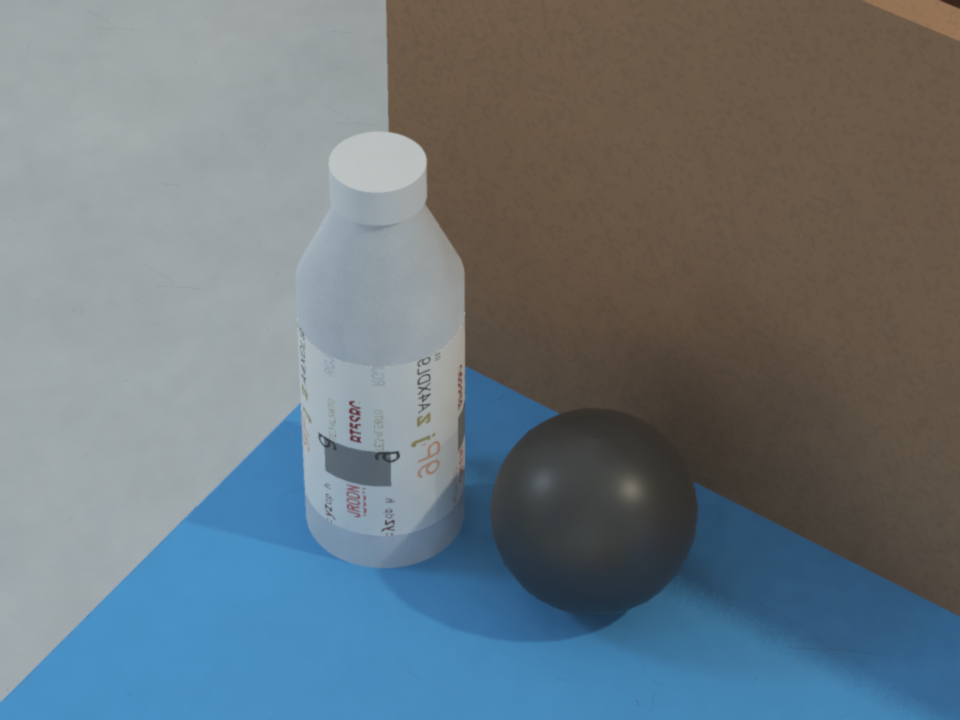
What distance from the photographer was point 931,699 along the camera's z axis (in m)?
1.05

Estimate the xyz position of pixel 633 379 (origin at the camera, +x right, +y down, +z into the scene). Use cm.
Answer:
(5.2, 0.7, 111.6)

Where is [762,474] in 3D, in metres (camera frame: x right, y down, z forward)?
(0.094, 0.038, 1.101)

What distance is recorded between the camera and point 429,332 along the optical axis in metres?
1.03

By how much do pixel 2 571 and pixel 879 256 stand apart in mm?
1258

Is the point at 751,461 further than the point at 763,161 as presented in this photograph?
Yes

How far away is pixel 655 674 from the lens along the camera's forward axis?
1.06 m

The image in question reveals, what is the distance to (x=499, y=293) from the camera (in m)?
1.14

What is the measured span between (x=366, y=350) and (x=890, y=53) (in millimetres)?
189

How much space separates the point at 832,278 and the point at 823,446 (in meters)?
0.07

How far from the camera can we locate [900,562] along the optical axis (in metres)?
1.08

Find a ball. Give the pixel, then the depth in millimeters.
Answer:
[594, 511], 1034 millimeters

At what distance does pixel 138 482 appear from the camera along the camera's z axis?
2.24 m

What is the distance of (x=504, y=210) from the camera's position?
3.639 feet

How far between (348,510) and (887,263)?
0.647ft

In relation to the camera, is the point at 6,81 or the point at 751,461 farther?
the point at 6,81

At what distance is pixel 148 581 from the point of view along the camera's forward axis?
109.0 cm
